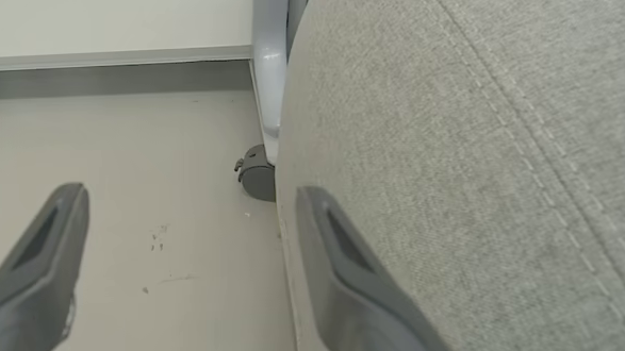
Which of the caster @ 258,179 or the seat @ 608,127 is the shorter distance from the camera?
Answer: the seat
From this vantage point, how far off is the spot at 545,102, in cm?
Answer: 18.0 cm
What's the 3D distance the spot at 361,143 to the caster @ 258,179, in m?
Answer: 0.339 m
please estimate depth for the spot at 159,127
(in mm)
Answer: 648 mm
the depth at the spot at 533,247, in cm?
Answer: 15.7 cm
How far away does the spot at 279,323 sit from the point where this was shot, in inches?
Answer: 18.9 in
